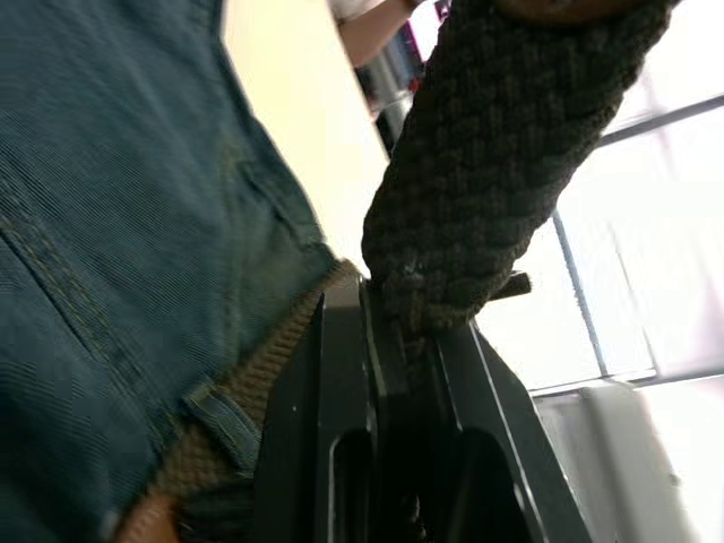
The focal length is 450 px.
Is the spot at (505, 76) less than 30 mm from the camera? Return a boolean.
false
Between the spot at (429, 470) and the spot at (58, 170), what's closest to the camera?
the spot at (429, 470)
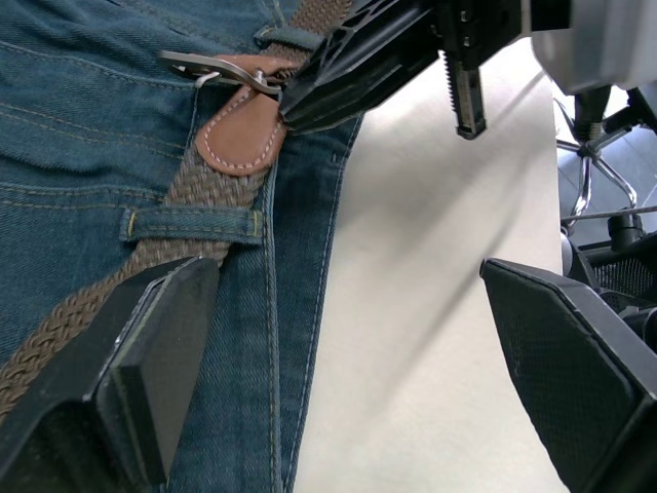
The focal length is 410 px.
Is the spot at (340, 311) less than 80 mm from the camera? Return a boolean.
false
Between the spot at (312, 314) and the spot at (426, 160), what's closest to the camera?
the spot at (312, 314)
